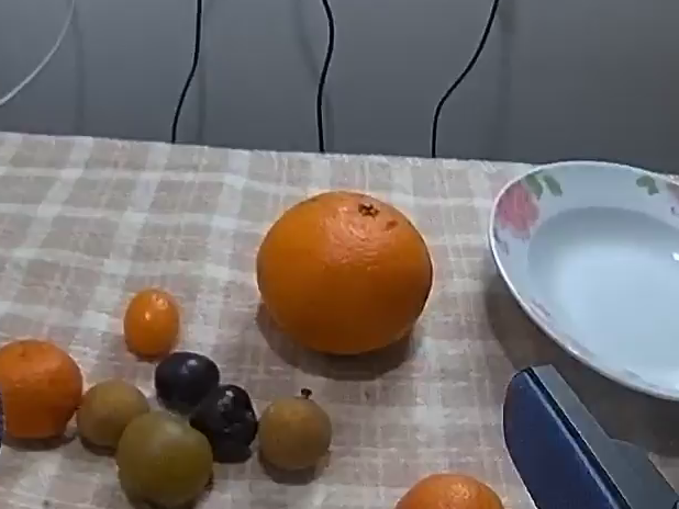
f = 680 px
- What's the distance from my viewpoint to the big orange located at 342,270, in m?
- 0.256 m
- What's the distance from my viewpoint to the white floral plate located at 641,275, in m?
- 0.317 m
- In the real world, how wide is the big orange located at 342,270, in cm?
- 7.1 cm
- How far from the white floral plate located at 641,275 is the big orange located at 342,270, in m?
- 0.184 m
